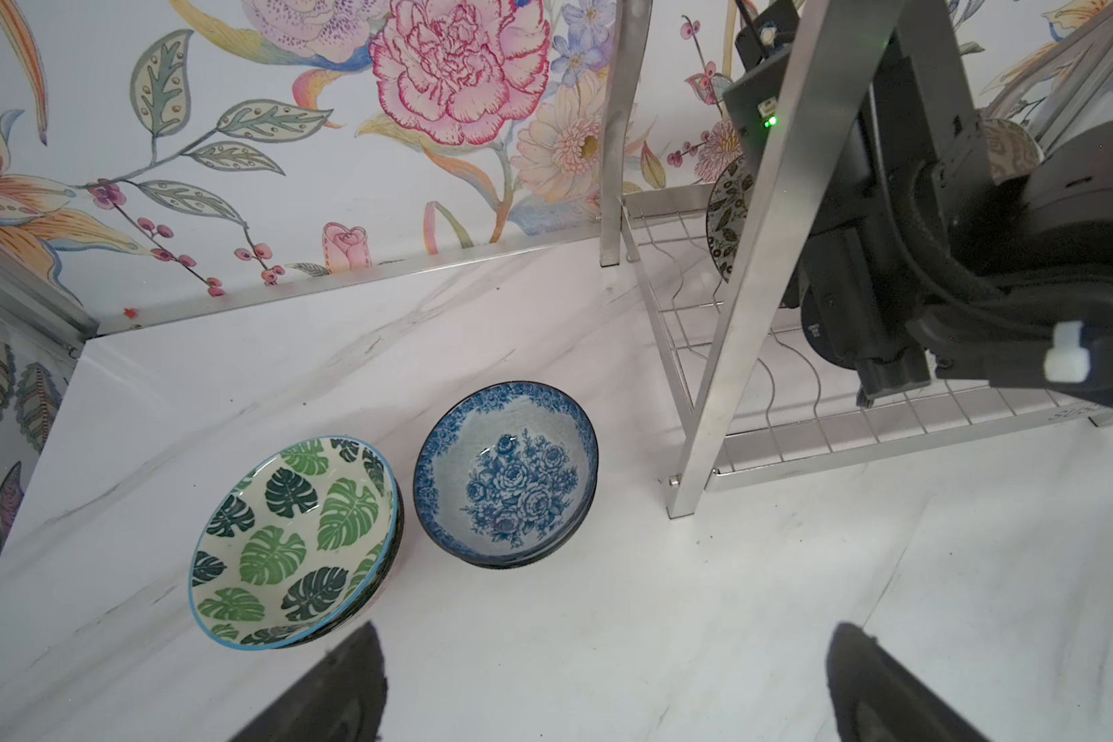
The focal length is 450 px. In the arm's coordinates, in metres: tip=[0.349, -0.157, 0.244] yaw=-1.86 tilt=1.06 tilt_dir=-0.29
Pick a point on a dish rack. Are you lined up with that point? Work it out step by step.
Dish rack: pixel (732, 341)
Where the gripper would land if lowered straight down: (604, 698)
Gap right in the image ≈ 0.051 m
Gap up in the image ≈ 0.107 m
Image right, in the arm's axes = (cos(yaw), sin(yaw)) = (cos(-1.86), sin(-1.86)) = (-0.285, -0.958)
Image up, in the arm's axes = (-sin(yaw), cos(yaw)) = (0.958, -0.285)
Move = gap right * image right + gap up * image up = 0.051 * (-0.285, -0.958) + 0.107 * (0.958, -0.285) = (0.088, -0.079) m
Goal = tip + move = (0.349, -0.157) + (0.088, -0.079) = (0.437, -0.236) m
Length of the move = sqrt(0.088^2 + (-0.079)^2) = 0.118 m
Lined up (within 0.02 m)? 0.118 >= 0.02, so no
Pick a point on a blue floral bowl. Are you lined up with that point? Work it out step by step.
Blue floral bowl: pixel (507, 465)
Where the gripper would land if lowered straight down: (604, 698)
Gap right in the image ≈ -0.071 m
Gap up in the image ≈ 0.134 m
Image right, in the arm's axes = (cos(yaw), sin(yaw)) = (cos(-1.86), sin(-1.86)) = (-0.285, -0.958)
Image up, in the arm's axes = (-sin(yaw), cos(yaw)) = (0.958, -0.285)
Move = gap right * image right + gap up * image up = -0.071 * (-0.285, -0.958) + 0.134 * (0.958, -0.285) = (0.149, 0.030) m
Goal = tip + move = (0.349, -0.157) + (0.149, 0.030) = (0.498, -0.127) m
Length of the move = sqrt(0.149^2 + 0.030^2) = 0.152 m
Lined up (within 0.02 m)? 0.152 >= 0.02, so no
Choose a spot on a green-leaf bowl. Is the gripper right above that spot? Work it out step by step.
Green-leaf bowl: pixel (300, 537)
Where the gripper would land if lowered straight down: (604, 698)
Gap right in the image ≈ -0.210 m
Gap up in the image ≈ 0.087 m
Image right, in the arm's axes = (cos(yaw), sin(yaw)) = (cos(-1.86), sin(-1.86)) = (-0.285, -0.958)
Image up, in the arm's axes = (-sin(yaw), cos(yaw)) = (0.958, -0.285)
Move = gap right * image right + gap up * image up = -0.210 * (-0.285, -0.958) + 0.087 * (0.958, -0.285) = (0.143, 0.176) m
Goal = tip + move = (0.349, -0.157) + (0.143, 0.176) = (0.492, 0.019) m
Length of the move = sqrt(0.143^2 + 0.176^2) = 0.227 m
Lined up (within 0.02 m)? 0.227 >= 0.02, so no
